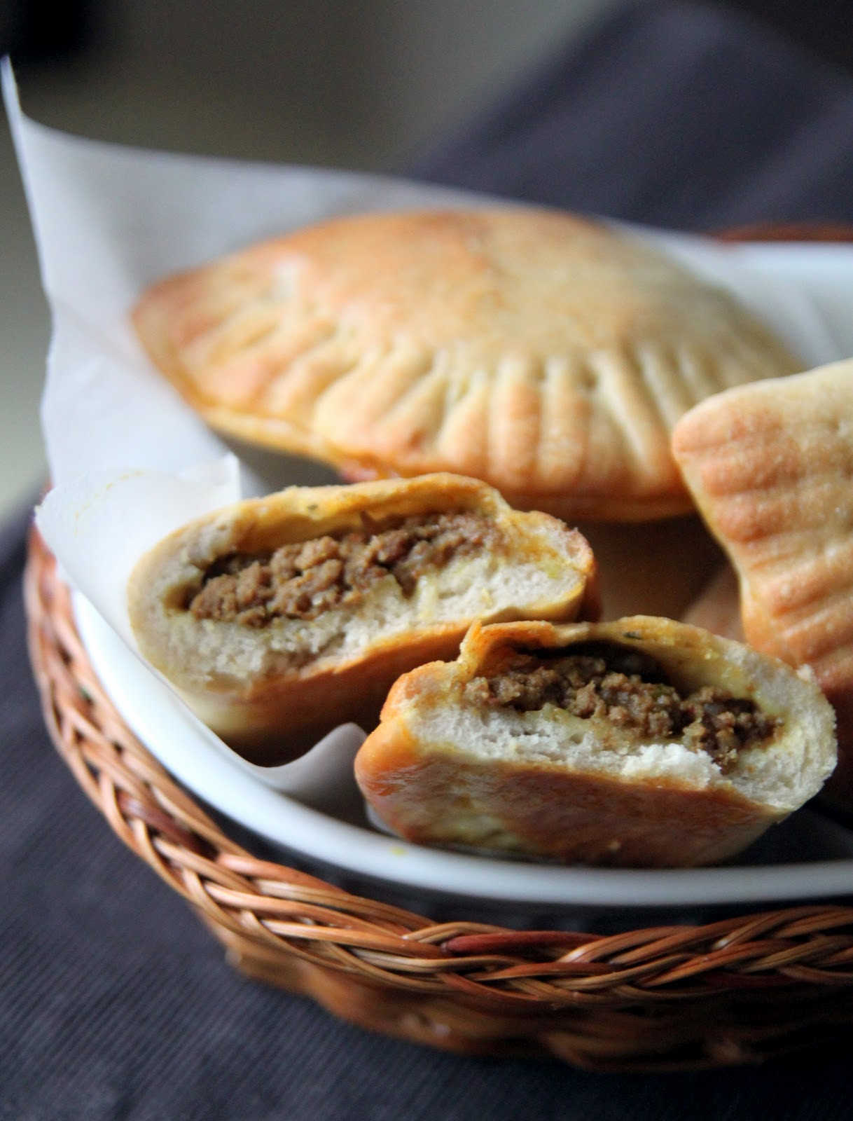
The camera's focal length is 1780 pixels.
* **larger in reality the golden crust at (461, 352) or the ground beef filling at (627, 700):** The golden crust
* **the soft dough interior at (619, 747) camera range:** 26.4cm
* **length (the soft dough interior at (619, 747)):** 5.9cm
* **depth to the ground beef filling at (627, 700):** 26.9cm
